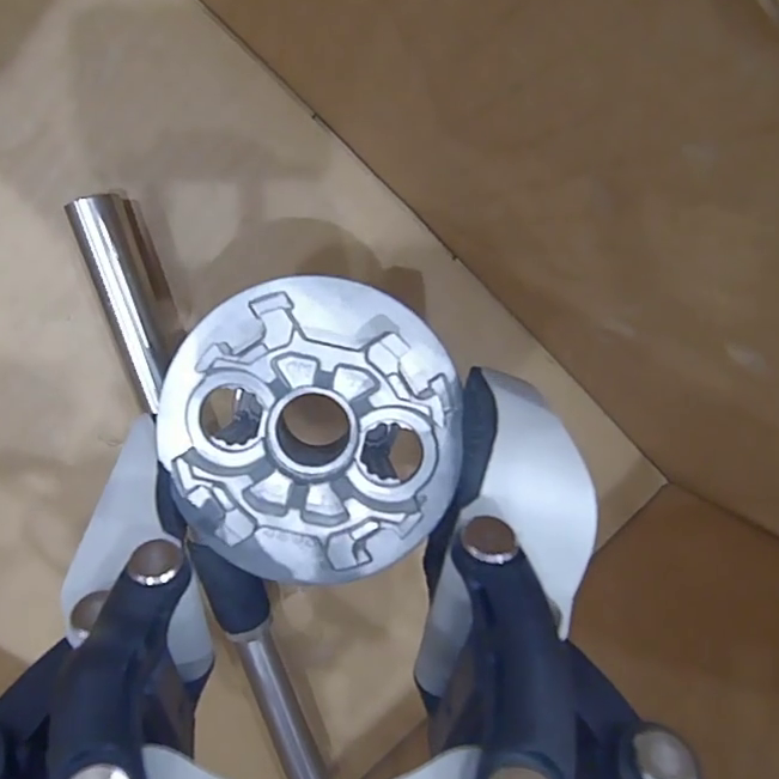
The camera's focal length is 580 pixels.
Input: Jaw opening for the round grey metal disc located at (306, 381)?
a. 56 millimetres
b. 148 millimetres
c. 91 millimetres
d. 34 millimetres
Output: a
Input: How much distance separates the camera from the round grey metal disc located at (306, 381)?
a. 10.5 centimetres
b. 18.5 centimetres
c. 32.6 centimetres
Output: a
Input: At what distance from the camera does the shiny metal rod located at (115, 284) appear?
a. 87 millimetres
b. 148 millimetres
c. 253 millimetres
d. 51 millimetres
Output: b
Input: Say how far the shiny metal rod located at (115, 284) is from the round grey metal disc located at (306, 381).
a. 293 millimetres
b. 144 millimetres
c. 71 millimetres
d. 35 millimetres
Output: c
